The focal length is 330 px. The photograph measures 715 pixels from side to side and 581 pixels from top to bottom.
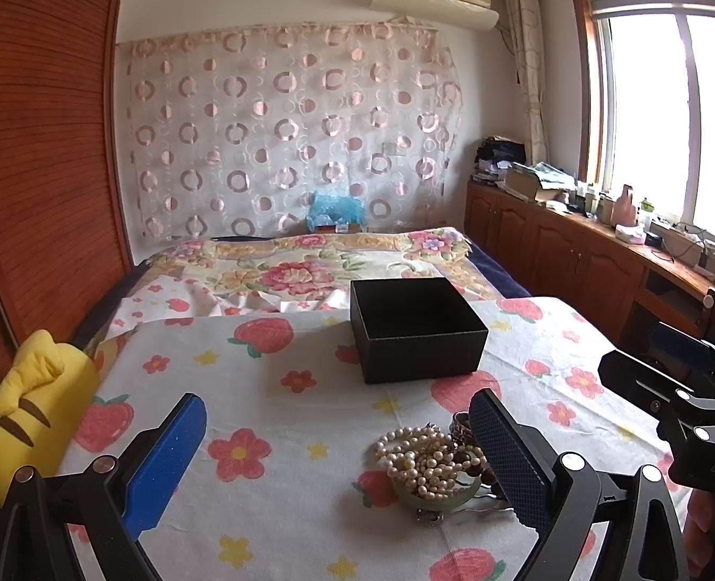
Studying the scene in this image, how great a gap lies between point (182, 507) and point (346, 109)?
85.53 inches

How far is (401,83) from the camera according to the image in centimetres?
185.2

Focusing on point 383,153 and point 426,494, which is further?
point 383,153

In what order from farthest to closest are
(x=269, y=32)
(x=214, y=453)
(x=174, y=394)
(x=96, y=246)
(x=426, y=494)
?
1. (x=269, y=32)
2. (x=96, y=246)
3. (x=174, y=394)
4. (x=214, y=453)
5. (x=426, y=494)

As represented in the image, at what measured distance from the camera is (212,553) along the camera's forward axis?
6.03 inches

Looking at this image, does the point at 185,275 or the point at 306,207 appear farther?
the point at 306,207

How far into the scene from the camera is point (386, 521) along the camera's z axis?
0.191 m

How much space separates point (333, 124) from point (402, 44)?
75.7 cm

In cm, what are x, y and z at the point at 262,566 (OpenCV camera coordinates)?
(-5.9, 18.2, 15.2)

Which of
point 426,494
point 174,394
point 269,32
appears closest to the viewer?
point 426,494

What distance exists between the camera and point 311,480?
0.728ft

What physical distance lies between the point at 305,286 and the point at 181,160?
143.2cm

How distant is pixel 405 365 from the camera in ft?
1.036

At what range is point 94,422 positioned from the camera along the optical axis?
0.234 m

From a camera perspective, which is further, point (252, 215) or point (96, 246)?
point (252, 215)

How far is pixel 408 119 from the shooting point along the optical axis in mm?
1965

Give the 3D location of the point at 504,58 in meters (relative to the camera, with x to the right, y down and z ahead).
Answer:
(1.145, -1.768, 1.845)

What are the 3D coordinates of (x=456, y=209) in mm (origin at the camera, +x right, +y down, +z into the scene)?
(743, -608, 2320)

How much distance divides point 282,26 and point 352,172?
1135mm

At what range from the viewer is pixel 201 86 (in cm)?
161.1

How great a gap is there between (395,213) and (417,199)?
0.609 ft

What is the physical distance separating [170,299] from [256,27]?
71.46 inches

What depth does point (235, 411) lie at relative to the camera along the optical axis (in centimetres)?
28.0
